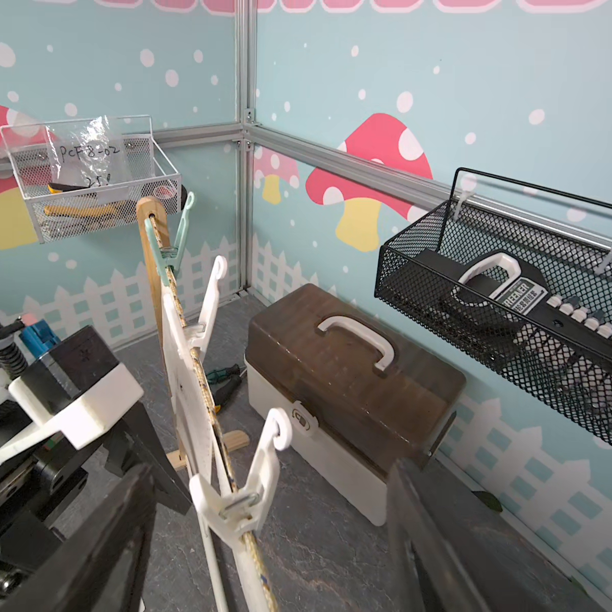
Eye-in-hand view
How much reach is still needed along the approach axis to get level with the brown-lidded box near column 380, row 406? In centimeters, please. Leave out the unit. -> 28.8
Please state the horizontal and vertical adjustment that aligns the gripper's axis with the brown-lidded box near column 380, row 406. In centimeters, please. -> 15.2 right, 24.1 down
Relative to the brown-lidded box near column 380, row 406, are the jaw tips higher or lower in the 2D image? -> Lower
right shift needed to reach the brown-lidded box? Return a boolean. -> True
